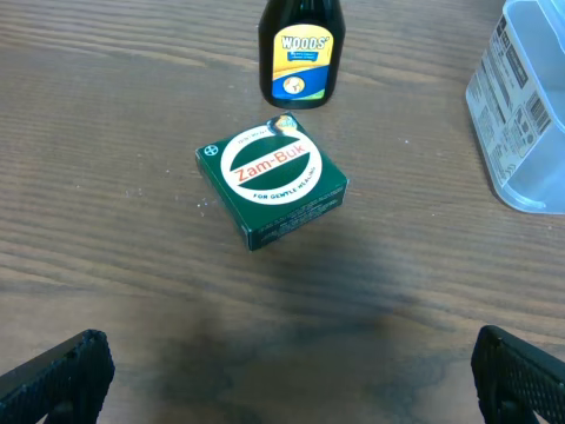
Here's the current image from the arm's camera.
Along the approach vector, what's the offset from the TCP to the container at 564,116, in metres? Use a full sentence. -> The along-axis distance from the fingertips to the container at 564,116 works out to 0.11 m.
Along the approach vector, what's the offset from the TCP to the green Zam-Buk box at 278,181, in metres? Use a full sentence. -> The along-axis distance from the fingertips to the green Zam-Buk box at 278,181 works out to 0.12 m.
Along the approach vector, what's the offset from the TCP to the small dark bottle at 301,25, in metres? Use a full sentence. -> The along-axis distance from the fingertips to the small dark bottle at 301,25 works out to 0.17 m.
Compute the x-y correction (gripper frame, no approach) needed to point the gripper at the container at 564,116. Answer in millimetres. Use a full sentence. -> The sideways and vertical offset from the gripper's axis to the container at 564,116 is 137 mm right and 34 mm up.
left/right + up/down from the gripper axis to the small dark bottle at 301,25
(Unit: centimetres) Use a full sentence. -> To center the small dark bottle at 301,25 on the tool axis, the gripper moves 1 cm right and 7 cm up.
